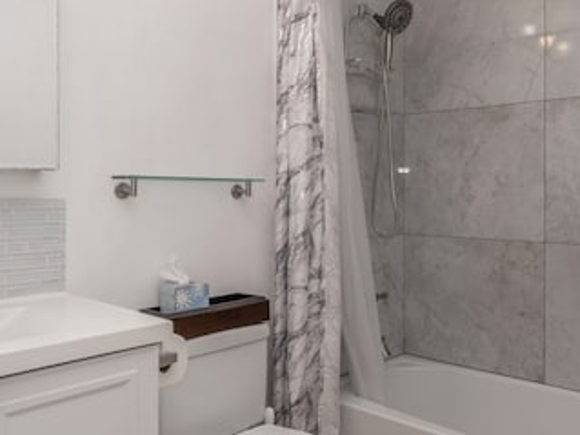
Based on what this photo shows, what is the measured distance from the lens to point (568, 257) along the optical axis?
2.19m

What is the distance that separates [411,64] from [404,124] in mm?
305

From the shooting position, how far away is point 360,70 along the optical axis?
262 cm

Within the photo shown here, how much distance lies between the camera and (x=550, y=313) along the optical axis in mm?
2265

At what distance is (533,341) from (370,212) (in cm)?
97

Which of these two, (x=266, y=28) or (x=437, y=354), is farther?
(x=437, y=354)

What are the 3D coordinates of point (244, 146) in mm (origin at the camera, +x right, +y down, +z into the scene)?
(-161, -274, 2202)

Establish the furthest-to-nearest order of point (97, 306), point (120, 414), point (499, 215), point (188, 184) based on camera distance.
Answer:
point (499, 215)
point (188, 184)
point (97, 306)
point (120, 414)

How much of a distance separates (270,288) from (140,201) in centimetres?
64

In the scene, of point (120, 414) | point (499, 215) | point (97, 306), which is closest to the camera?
point (120, 414)

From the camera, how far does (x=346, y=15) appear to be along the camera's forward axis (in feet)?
8.39

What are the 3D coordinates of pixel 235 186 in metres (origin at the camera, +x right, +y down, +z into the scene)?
(-0.19, -0.12, 2.18)

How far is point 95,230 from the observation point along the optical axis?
6.12 feet

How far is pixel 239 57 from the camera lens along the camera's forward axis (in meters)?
2.18

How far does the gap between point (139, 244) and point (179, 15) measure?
31.3 inches

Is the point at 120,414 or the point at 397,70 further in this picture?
the point at 397,70

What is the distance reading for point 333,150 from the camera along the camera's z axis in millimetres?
2102

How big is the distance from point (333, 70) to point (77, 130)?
0.90 m

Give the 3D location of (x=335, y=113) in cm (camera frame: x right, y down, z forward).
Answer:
(18, -40, 212)

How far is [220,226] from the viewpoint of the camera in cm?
215

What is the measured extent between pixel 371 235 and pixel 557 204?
0.89 metres

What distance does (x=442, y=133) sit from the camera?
2.64 metres
